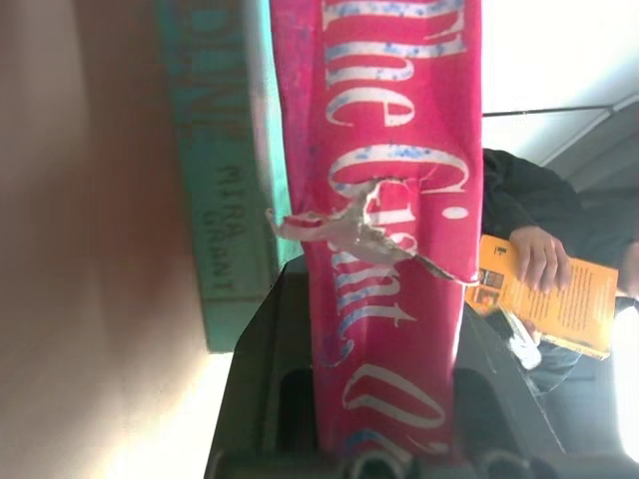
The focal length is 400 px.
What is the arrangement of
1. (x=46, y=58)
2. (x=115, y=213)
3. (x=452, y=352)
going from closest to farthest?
1. (x=452, y=352)
2. (x=46, y=58)
3. (x=115, y=213)

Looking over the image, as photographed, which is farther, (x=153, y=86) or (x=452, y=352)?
(x=153, y=86)

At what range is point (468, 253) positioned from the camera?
0.186ft

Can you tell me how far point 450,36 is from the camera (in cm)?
5.6

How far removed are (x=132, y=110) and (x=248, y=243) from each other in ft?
0.21

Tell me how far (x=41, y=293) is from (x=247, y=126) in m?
0.09

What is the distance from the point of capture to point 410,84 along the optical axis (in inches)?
2.24

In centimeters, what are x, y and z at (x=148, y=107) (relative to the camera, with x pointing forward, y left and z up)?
(12.8, 5.6, 4.4)

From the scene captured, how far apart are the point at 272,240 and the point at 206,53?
0.07 metres

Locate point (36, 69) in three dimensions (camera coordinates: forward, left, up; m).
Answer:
(0.080, 0.058, 0.035)

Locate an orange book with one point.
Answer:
[576, 308]

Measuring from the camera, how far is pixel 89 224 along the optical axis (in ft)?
0.31

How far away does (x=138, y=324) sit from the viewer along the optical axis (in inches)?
4.55

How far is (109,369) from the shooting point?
0.329ft

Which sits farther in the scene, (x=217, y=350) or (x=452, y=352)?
(x=217, y=350)

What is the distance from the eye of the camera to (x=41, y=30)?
3.25 inches

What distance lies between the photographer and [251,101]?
14.3 cm

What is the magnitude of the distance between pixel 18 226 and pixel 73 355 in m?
0.03
